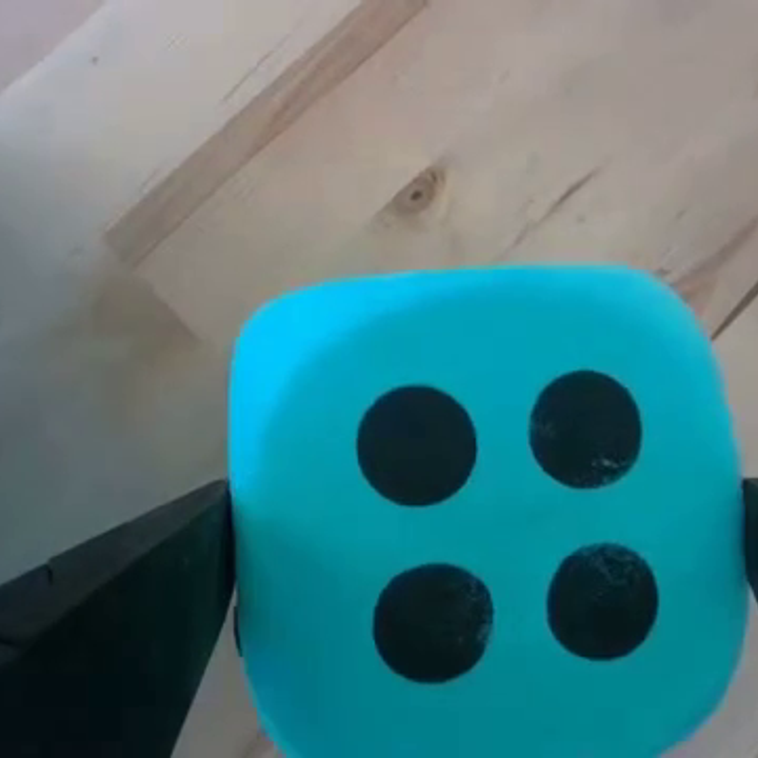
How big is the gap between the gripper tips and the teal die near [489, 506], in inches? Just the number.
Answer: 0.4
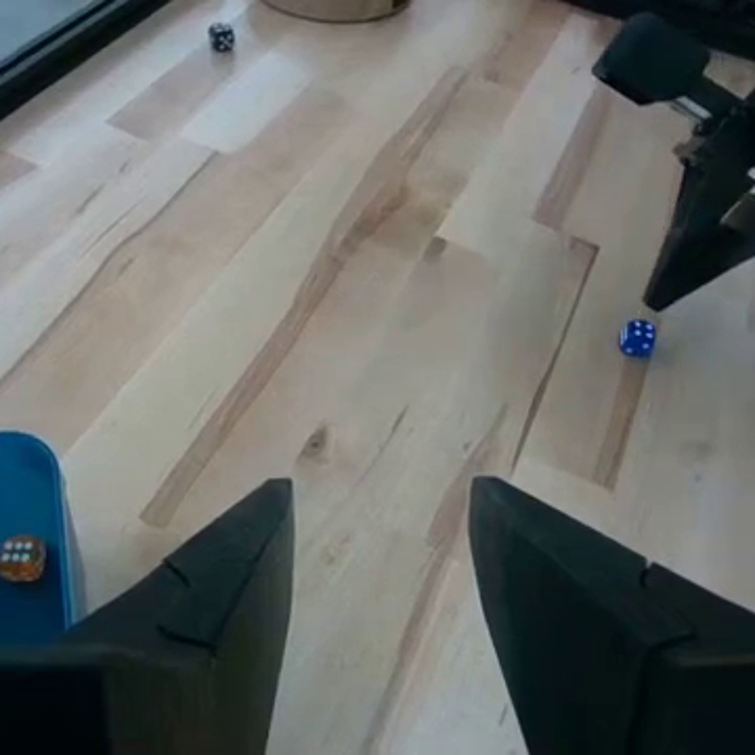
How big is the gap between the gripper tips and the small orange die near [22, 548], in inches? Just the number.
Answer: 7.7
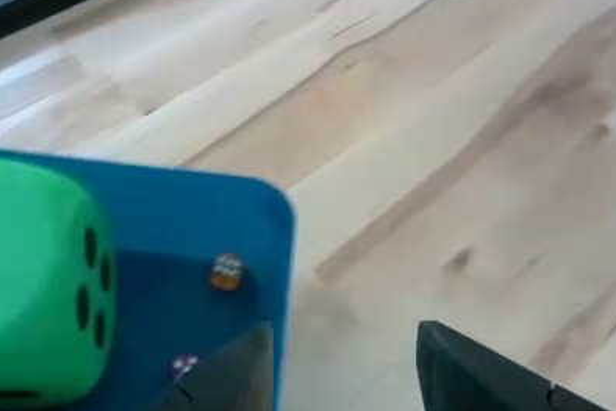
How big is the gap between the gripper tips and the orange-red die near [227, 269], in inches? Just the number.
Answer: 5.7
